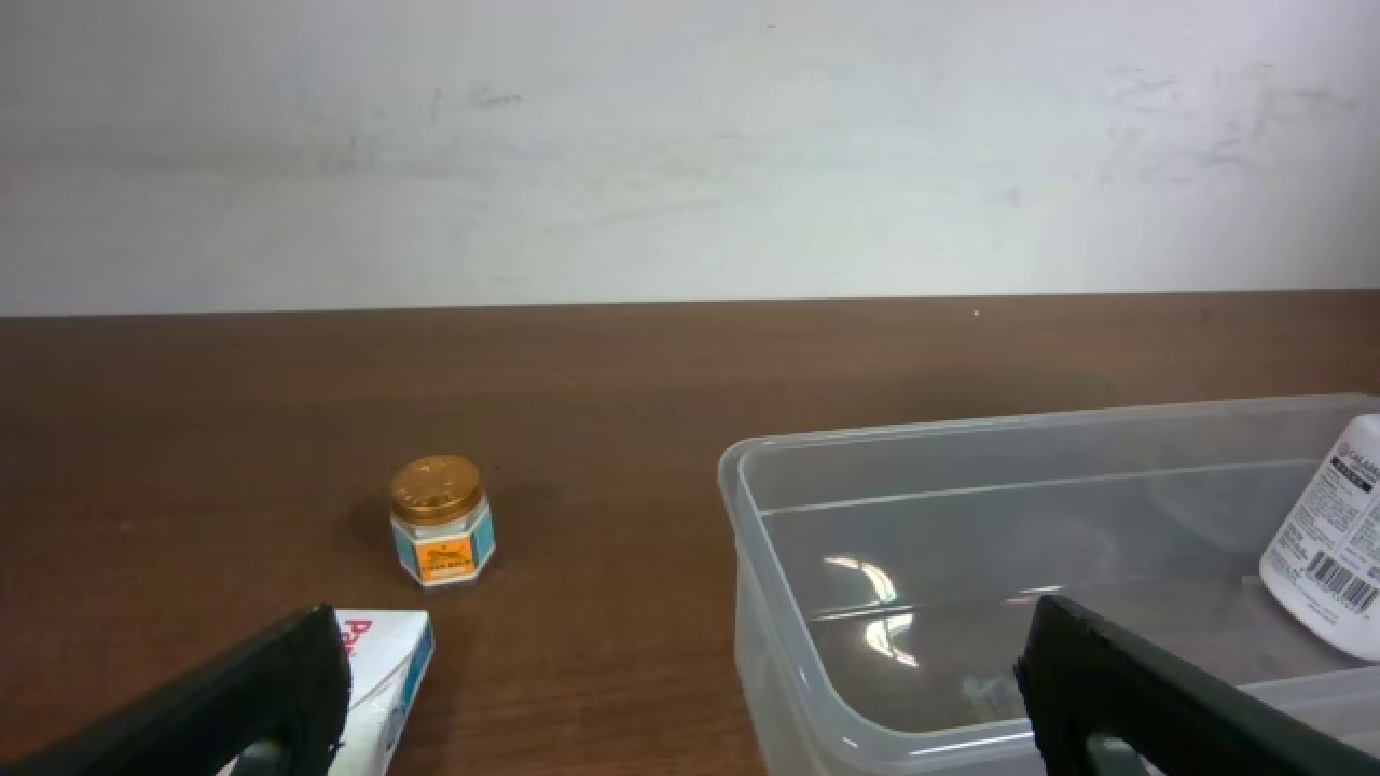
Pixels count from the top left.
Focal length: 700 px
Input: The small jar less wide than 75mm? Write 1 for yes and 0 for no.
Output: 1
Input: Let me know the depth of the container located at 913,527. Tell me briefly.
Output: The container located at 913,527 has a depth from the camera of 296mm.
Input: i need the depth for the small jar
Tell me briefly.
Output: From the viewpoint of this photo, the small jar is 305mm away.
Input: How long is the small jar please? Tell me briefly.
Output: The longest side of the small jar is approximately 58mm.
